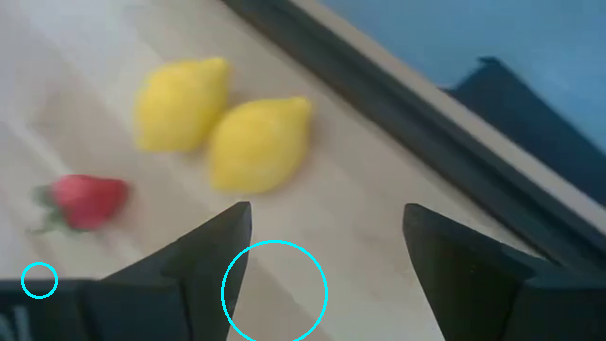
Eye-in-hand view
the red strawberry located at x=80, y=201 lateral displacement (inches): left 5
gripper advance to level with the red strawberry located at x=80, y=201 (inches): 2
